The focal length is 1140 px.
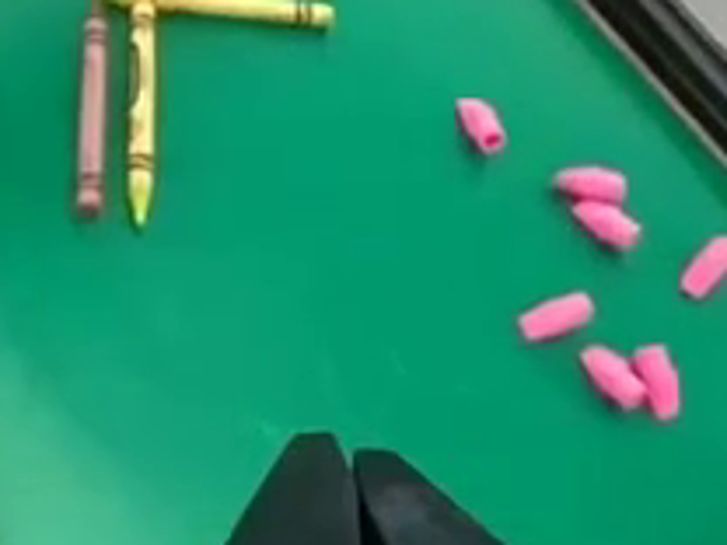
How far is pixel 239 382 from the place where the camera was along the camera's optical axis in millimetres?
377

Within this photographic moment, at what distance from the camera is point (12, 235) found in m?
0.38

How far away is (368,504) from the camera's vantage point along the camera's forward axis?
3.57 inches

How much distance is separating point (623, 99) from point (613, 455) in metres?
0.16

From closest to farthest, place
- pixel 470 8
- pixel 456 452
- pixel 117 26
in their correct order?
1. pixel 456 452
2. pixel 117 26
3. pixel 470 8

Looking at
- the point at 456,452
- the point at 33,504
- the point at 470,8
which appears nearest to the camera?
the point at 33,504

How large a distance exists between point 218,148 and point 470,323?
112 mm

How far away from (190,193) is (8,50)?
8.9cm

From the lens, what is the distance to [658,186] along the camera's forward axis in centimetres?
47.4

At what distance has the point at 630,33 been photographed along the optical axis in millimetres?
507

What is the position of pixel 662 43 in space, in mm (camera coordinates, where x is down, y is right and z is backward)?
(-96, 124, -500)

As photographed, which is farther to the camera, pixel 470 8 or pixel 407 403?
pixel 470 8

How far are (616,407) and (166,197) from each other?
0.18 meters

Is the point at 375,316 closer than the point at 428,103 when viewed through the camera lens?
Yes

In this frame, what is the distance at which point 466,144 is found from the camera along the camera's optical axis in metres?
0.46

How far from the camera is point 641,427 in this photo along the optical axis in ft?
1.36

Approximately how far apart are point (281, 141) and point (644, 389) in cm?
15.9

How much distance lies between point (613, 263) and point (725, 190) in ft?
0.23

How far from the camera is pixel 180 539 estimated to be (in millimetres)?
344

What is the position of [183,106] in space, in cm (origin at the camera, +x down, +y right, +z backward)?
(-6.2, -6.8, -42.8)

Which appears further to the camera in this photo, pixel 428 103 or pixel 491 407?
pixel 428 103

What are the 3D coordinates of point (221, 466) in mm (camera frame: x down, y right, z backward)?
(62, -46, -360)

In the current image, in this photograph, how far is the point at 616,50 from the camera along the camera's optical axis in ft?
1.66
